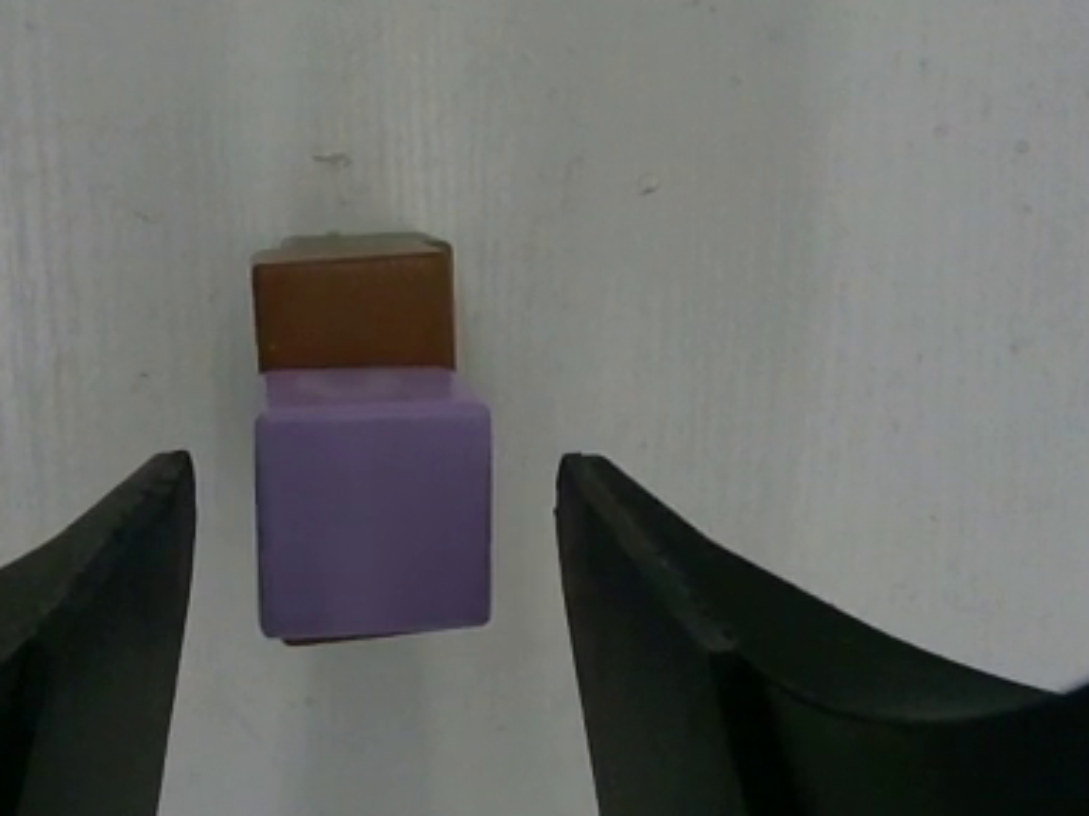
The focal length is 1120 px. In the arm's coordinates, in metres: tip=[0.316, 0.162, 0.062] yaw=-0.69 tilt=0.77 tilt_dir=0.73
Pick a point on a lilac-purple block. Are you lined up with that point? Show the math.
Lilac-purple block: pixel (375, 457)
Going straight down, the gripper lands at: (383, 452)
Offset right in the picture ≈ -0.002 m
Offset up in the picture ≈ -0.001 m
Picture right, in the arm's axes = (cos(yaw), sin(yaw)) = (cos(-0.69), sin(-0.69)) = (0.771, -0.637)
Picture up, in the arm's axes = (-sin(yaw), cos(yaw)) = (0.637, 0.771)
Move = offset right × picture right + offset up × picture up = -0.002 × (0.771, -0.637) + (-0.001) × (0.637, 0.771) = (-0.002, 0.001) m
Target = tip + move = (0.316, 0.162) + (-0.002, 0.001) = (0.314, 0.163) m
Length of the move = √((-0.002)² + 0.001²) = 0.002 m
Lined up (within 0.02 m)? 0.002 < 0.02, so yes
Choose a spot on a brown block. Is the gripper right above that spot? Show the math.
Brown block: pixel (336, 298)
Going straight down, the gripper lands at: (383, 452)
Offset right in the picture ≈ -0.005 m
Offset up in the picture ≈ 0.018 m
Picture right, in the arm's axes = (cos(yaw), sin(yaw)) = (cos(-0.69), sin(-0.69)) = (0.771, -0.637)
Picture up, in the arm's axes = (-sin(yaw), cos(yaw)) = (0.637, 0.771)
Move = offset right × picture right + offset up × picture up = -0.005 × (0.771, -0.637) + 0.018 × (0.637, 0.771) = (0.008, 0.017) m
Target = tip + move = (0.316, 0.162) + (0.008, 0.017) = (0.324, 0.179) m
Length of the move = √(0.008² + 0.017²) = 0.019 m
Lined up (within 0.02 m)? 0.019 < 0.02, so yes
